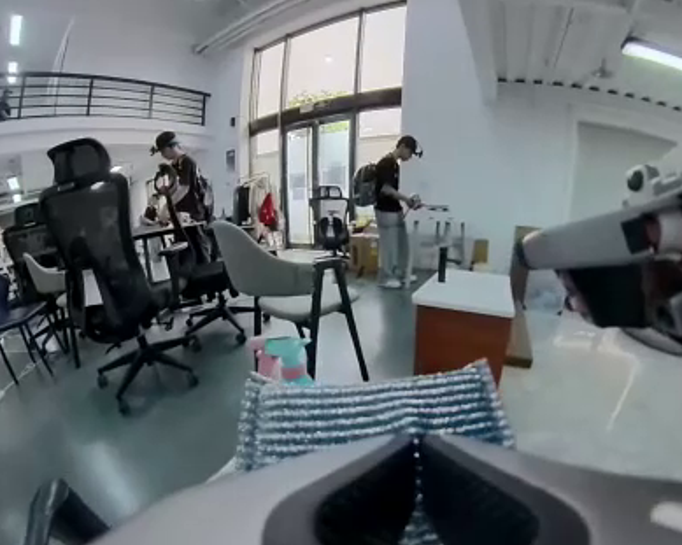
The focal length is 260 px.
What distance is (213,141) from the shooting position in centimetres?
557.6

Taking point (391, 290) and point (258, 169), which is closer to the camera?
point (391, 290)

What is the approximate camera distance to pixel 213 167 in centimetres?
570.3

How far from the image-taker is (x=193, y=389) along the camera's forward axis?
1257 mm

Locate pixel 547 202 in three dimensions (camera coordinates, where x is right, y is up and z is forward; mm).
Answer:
(2586, 1003, 2699)

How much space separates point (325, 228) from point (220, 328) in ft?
6.671

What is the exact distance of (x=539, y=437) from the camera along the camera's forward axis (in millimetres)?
980

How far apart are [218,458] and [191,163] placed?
2.357 meters

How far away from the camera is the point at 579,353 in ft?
5.352

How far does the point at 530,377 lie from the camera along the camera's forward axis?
146.7 centimetres

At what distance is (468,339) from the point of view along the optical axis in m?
0.938

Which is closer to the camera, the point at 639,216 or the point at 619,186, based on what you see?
the point at 639,216

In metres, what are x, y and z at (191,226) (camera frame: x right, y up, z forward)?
(-1.299, 0.406, 2.277)

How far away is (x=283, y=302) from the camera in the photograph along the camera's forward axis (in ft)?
3.835

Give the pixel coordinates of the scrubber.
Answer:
[370,416]

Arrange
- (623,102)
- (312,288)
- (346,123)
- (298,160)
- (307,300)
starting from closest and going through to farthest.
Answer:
(312,288) → (307,300) → (623,102) → (346,123) → (298,160)

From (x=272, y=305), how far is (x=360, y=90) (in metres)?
4.326

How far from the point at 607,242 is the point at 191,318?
2.400 m
